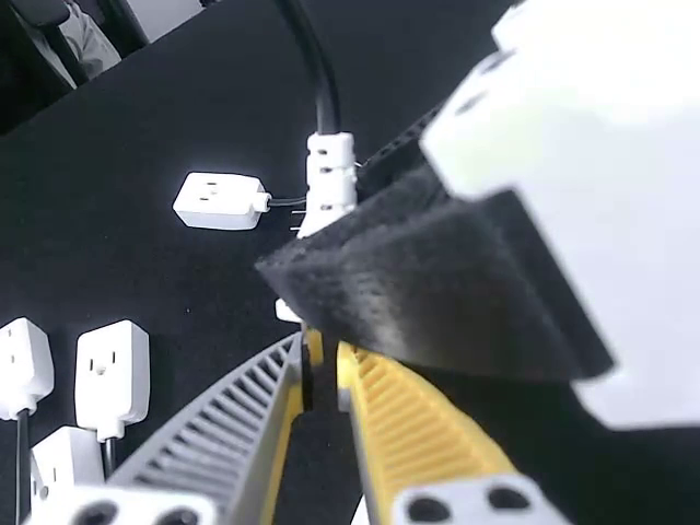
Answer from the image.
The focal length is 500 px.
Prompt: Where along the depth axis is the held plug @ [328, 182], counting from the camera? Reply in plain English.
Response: Looking through the camera, the held plug @ [328, 182] is about 10.2 cm away.

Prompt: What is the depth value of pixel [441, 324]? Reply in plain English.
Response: The depth of pixel [441, 324] is 8.3 cm.

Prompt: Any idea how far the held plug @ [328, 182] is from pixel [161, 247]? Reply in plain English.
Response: The vector from the held plug @ [328, 182] to pixel [161, 247] has a length of 22.3 cm.

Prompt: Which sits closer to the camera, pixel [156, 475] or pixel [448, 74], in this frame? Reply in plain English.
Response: Out of pixel [156, 475] and pixel [448, 74], closest to the camera is pixel [156, 475].

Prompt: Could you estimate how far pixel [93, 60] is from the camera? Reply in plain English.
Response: Along the camera's viewing axis, pixel [93, 60] is 75.9 cm out.

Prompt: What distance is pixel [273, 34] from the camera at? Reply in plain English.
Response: From where the picture was taken, pixel [273, 34] is about 39.6 cm away.

